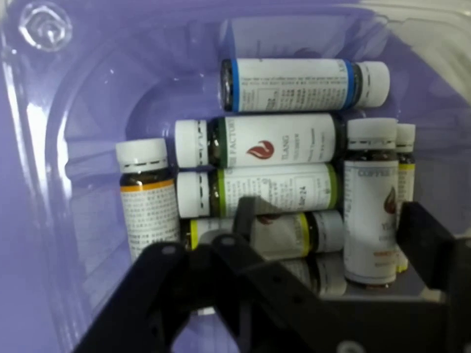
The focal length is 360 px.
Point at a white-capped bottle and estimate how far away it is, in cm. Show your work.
Location: (371, 162)
Edges: (371, 118), (371, 285)
Span in pixels = 285 - 118 = 167 px
Real span ≈ 7.9 cm
Depth = focal length · real span / span in pixels = 360 · 7.9 / 167 = 17.0 cm
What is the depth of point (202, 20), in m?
0.176
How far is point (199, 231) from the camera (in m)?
0.170
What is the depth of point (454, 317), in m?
0.079
